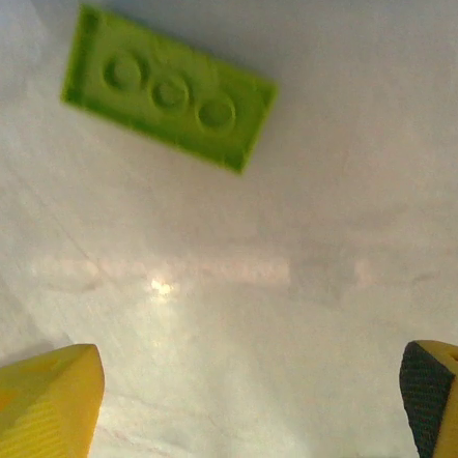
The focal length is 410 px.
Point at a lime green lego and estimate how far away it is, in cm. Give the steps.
Position in the image: (134, 76)
Endpoints: (71, 50), (260, 128)
Size in pixels = √((260 - 71)² + (128 - 50)²) = 204 px
True size ≈ 6.4 cm
Distance = focal length · true size / size in pixels = 410 · 6.4 / 204 = 12.9 cm
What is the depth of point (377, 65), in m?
0.134
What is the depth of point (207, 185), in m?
0.153
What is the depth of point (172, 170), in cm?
15.2
